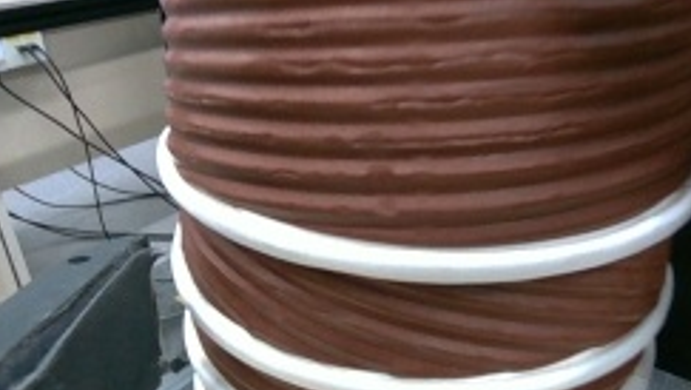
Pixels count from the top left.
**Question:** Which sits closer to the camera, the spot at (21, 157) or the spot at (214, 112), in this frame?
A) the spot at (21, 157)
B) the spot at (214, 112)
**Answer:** B)

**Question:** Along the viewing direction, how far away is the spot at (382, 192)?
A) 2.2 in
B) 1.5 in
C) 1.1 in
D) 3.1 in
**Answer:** A)

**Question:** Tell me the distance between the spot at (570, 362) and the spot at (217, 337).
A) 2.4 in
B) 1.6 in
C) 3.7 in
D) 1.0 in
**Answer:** B)

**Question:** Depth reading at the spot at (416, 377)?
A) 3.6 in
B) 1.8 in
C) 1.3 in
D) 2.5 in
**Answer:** D)

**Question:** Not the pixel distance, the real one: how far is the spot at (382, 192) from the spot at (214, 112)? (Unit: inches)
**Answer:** 0.8 in

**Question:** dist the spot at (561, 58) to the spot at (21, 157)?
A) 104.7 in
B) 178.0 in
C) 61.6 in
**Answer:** C)

